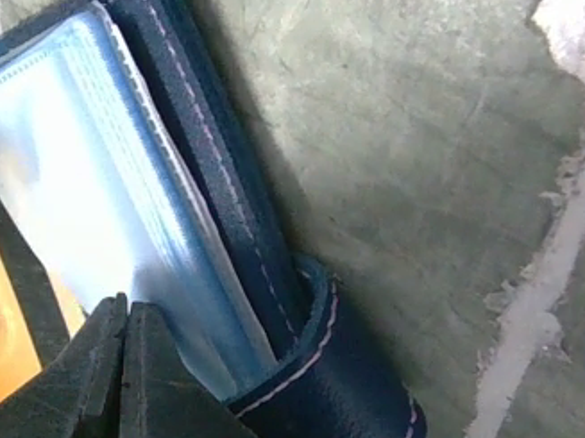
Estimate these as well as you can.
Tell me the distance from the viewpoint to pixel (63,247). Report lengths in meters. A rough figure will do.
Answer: 0.14 m
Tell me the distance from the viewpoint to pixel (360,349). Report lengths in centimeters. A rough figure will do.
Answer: 10 cm
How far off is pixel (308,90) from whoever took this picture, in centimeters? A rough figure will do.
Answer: 9 cm
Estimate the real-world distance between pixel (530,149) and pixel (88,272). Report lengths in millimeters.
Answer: 89 mm
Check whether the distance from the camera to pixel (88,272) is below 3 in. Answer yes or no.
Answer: no
